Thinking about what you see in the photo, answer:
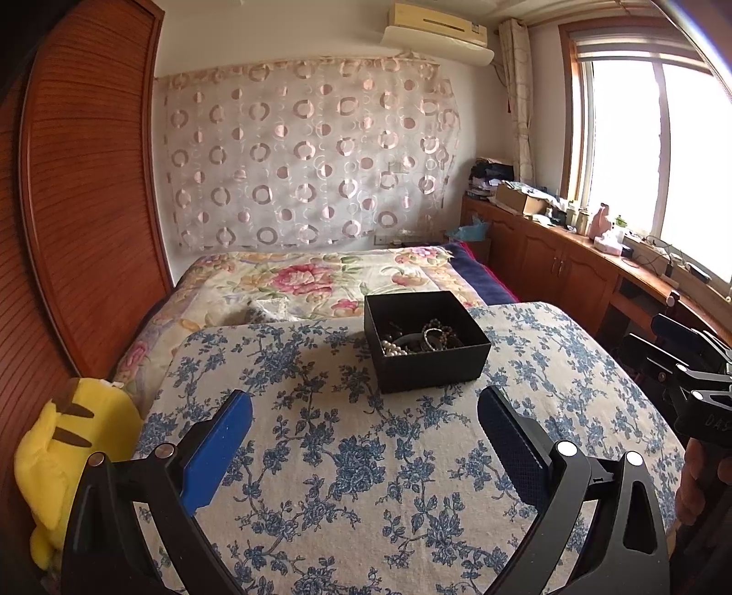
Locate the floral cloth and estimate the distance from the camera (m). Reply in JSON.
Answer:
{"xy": [366, 481], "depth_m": 0.218}

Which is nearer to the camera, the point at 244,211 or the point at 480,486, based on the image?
the point at 480,486

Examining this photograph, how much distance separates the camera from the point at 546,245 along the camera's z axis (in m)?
1.372

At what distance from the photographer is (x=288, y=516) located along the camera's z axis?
18.3cm

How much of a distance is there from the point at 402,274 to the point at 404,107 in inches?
55.69

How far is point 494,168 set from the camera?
1.839 metres

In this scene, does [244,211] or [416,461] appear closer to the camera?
[416,461]

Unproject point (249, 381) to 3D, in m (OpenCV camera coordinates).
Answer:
(-0.142, 0.085, 0.317)

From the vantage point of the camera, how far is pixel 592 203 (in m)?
1.409

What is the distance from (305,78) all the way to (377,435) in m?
2.187

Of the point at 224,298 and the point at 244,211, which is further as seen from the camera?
the point at 244,211

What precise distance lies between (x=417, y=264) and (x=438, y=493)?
4.096ft

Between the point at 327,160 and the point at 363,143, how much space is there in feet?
0.961

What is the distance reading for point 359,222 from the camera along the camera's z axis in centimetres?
212.7

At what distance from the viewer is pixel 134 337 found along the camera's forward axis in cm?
78.1

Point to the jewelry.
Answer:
[419, 341]

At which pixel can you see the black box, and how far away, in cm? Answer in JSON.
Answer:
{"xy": [428, 366], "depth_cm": 29.5}

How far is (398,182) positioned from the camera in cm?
200.3

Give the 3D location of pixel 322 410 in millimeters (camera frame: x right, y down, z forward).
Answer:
(-46, 106, 286)

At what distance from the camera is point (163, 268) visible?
3.468 ft
